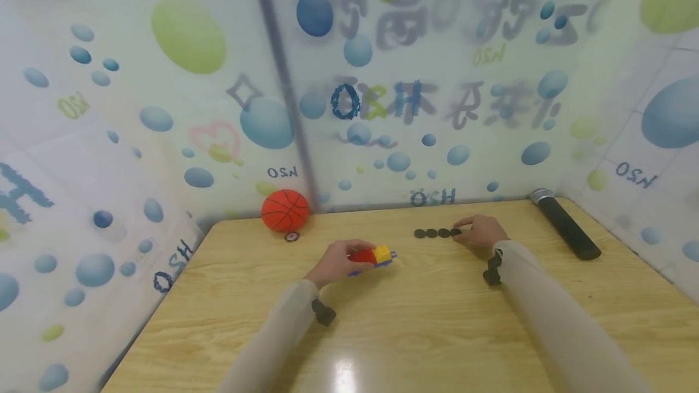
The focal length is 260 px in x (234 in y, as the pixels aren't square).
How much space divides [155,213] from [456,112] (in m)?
0.700

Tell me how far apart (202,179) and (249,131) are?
7.99 inches

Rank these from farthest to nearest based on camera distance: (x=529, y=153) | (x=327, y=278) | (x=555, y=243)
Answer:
1. (x=529, y=153)
2. (x=555, y=243)
3. (x=327, y=278)

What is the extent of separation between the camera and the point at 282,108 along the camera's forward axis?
0.552 m

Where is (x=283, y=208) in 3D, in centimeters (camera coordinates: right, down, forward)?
(-17.1, 3.5, 62.5)

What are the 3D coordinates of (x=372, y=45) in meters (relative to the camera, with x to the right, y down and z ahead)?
(0.035, -0.329, 0.512)

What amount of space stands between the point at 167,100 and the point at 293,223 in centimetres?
39.5

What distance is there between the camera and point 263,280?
57.1 cm

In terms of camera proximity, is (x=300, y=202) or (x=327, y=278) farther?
(x=300, y=202)

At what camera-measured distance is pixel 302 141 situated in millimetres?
613

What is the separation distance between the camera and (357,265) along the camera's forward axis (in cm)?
49.6

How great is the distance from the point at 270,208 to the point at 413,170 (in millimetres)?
377

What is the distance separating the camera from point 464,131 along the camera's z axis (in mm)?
615

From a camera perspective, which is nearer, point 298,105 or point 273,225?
point 298,105

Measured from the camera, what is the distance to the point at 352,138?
0.639 meters

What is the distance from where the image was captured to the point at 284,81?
1.702 ft

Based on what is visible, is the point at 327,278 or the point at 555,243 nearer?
the point at 327,278

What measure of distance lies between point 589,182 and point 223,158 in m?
0.903

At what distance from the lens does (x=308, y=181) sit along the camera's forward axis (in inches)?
27.05

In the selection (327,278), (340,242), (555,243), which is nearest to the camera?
(327,278)

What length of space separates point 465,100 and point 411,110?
11.8 centimetres

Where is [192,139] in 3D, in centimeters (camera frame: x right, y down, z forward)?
(-38.0, -14.7, 60.8)

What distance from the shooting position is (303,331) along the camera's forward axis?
41.2 cm
